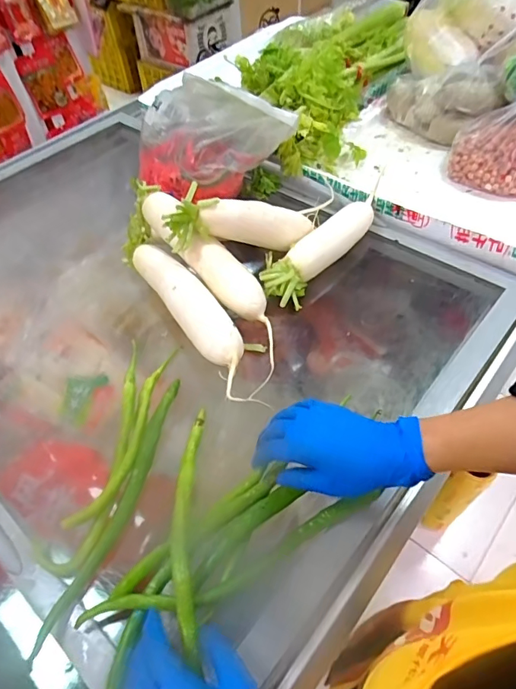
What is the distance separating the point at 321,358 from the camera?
828 mm

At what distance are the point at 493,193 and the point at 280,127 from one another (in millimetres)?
369

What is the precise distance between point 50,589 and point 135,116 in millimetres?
967

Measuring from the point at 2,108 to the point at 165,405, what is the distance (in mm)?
1803

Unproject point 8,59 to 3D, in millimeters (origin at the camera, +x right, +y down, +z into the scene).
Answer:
(-945, -1077, 1744)

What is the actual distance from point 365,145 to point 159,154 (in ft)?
1.308

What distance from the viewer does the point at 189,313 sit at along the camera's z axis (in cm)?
59.8

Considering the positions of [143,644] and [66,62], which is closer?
[143,644]

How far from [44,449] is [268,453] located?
369mm

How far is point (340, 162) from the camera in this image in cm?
84.5

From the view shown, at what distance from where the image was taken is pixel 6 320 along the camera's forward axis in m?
0.880

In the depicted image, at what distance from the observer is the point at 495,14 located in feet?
2.719

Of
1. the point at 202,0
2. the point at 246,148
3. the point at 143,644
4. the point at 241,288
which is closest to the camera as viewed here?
the point at 143,644

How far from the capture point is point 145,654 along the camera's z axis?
1.197 feet

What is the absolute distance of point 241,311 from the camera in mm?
615

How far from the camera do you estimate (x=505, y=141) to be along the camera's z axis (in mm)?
760

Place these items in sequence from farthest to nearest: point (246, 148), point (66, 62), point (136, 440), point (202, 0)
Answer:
1. point (202, 0)
2. point (66, 62)
3. point (246, 148)
4. point (136, 440)

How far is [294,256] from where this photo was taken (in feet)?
2.139

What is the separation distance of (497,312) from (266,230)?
335 mm

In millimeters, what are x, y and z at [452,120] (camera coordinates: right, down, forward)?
(360, -413, 852)

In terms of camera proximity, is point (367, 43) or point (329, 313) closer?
point (329, 313)

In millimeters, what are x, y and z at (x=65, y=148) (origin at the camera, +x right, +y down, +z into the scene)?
(-421, -427, 1008)

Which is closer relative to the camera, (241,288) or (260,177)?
(241,288)
